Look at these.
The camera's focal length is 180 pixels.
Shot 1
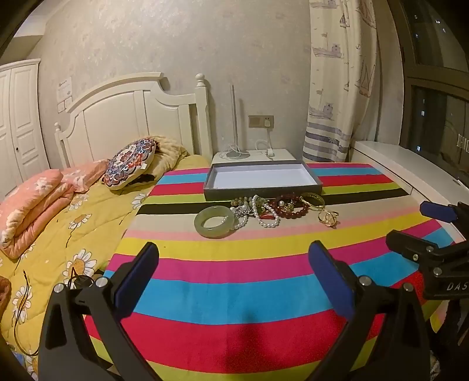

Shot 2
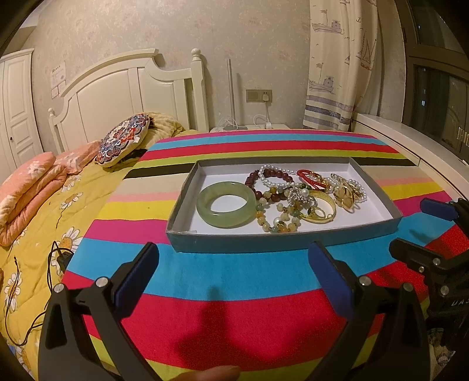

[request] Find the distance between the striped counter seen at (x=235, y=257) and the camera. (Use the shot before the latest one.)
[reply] 27.8 cm
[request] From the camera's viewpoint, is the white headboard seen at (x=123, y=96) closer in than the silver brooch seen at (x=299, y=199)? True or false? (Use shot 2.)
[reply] false
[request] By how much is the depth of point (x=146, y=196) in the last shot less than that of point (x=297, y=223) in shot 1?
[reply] 5.5 cm
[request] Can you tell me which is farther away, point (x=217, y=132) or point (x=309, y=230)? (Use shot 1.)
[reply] point (x=217, y=132)
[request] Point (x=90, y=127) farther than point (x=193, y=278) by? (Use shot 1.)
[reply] 82.0 cm
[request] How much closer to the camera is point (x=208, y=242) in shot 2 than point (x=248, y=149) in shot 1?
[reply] 107.5 cm
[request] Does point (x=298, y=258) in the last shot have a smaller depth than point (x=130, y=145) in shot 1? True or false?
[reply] true
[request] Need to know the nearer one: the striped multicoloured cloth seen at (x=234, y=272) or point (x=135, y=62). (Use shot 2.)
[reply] the striped multicoloured cloth seen at (x=234, y=272)
